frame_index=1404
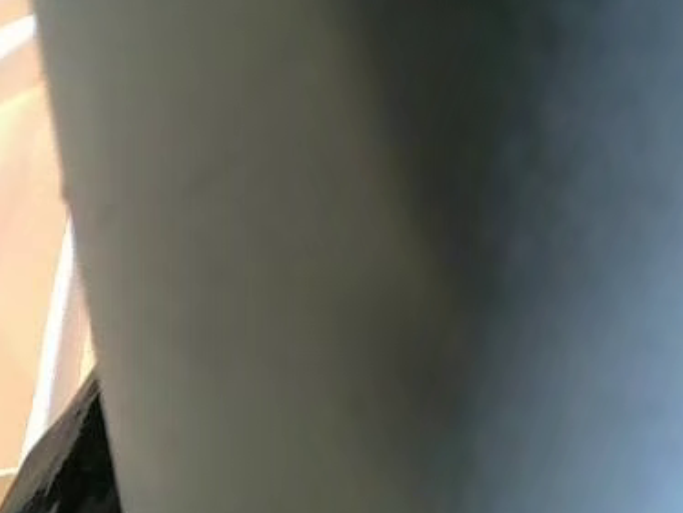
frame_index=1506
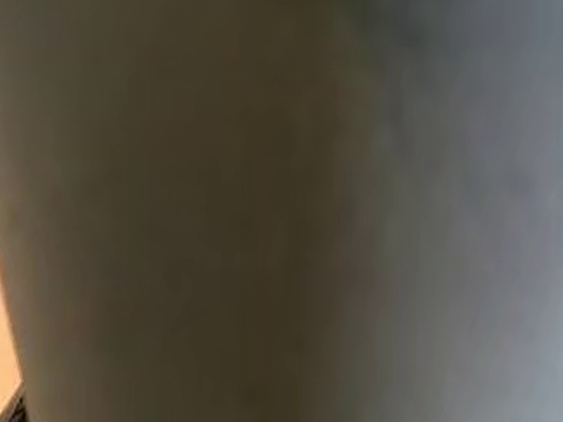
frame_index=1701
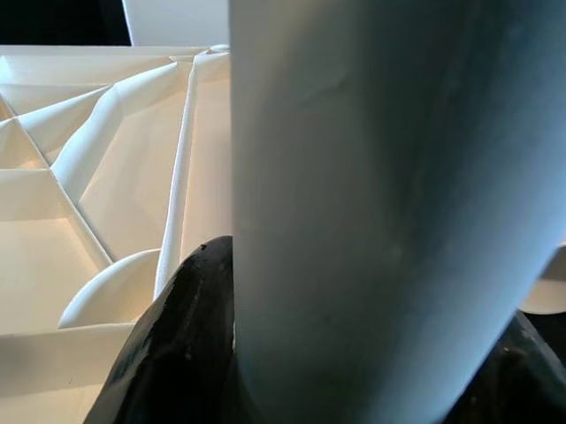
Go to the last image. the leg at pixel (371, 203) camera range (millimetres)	51
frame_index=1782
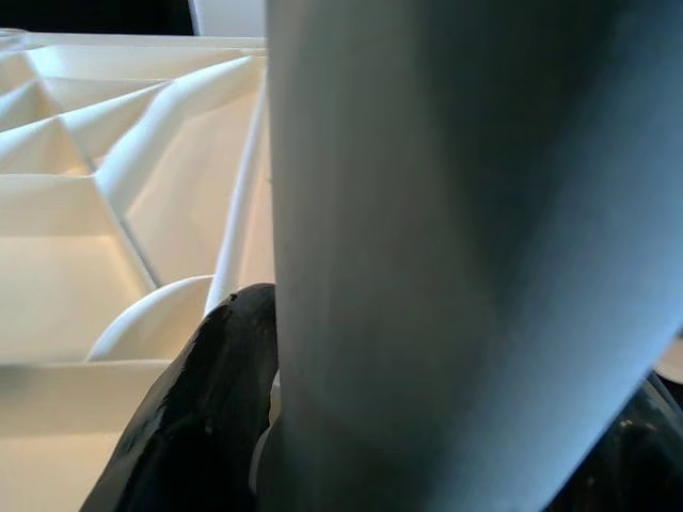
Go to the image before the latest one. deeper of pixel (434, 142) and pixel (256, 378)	pixel (256, 378)
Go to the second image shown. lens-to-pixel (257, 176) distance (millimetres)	47
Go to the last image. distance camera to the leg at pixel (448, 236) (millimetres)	51
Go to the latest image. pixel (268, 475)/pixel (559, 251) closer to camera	pixel (559, 251)
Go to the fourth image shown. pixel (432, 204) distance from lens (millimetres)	50
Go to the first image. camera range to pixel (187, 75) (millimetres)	48
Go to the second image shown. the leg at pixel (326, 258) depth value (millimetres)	49
